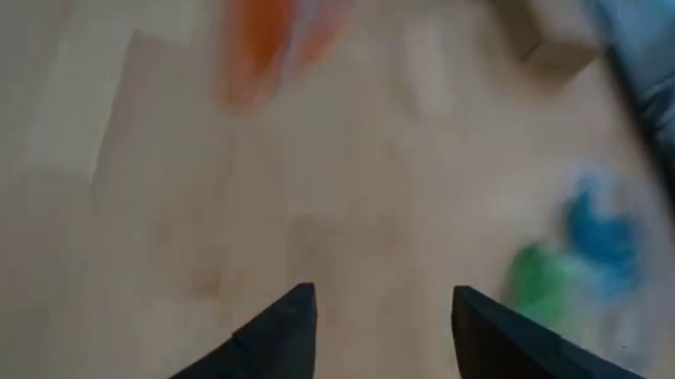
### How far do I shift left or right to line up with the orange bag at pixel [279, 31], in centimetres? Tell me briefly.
About 6.8cm to the left.

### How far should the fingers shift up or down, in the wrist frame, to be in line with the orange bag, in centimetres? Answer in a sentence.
It's 9.6cm up.

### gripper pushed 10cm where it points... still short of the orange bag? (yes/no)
Yes

